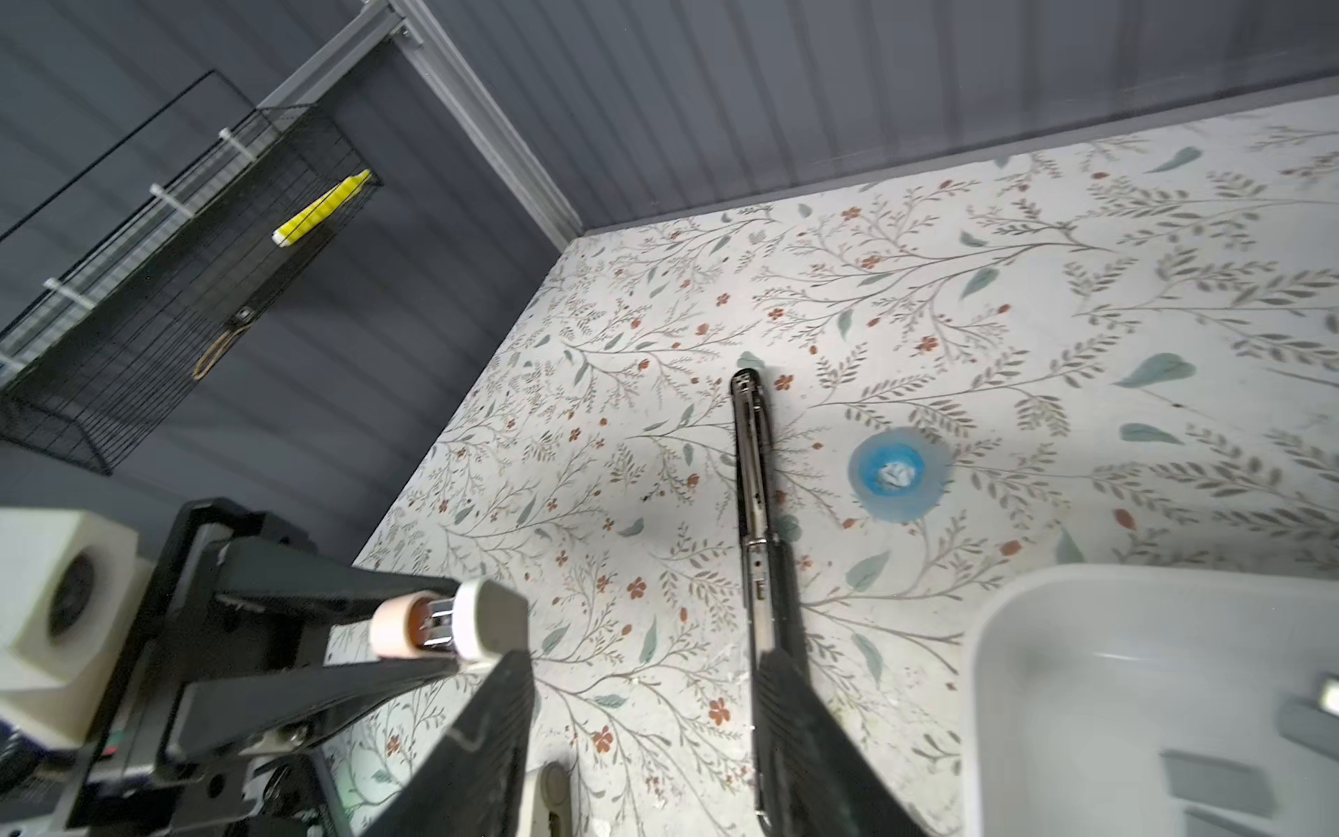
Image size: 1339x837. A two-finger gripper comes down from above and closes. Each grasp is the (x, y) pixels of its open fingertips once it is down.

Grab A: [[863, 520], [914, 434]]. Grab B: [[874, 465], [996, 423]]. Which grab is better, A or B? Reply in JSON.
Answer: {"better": "A", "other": "finger_hits_object"}

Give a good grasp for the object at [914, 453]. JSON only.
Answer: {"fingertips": [[838, 497], [959, 462]]}

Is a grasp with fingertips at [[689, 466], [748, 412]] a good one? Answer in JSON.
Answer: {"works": false, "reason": "finger_hits_object"}

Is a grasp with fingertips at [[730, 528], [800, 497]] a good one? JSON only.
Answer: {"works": true}

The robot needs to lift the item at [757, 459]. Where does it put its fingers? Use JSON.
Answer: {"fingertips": [[734, 504], [794, 488]]}

